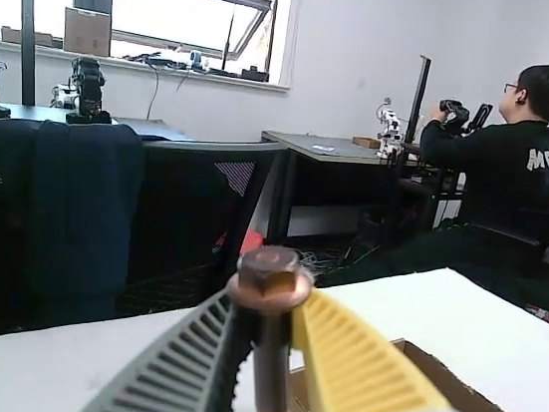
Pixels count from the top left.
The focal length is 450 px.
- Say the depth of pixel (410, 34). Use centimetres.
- 293.2 centimetres
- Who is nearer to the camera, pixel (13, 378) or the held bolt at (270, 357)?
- The held bolt at (270, 357)
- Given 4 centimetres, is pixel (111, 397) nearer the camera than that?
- No
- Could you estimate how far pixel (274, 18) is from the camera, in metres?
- 2.575 metres
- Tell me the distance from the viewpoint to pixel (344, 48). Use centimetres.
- 276.9 centimetres
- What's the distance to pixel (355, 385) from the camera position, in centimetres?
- 8.8 centimetres
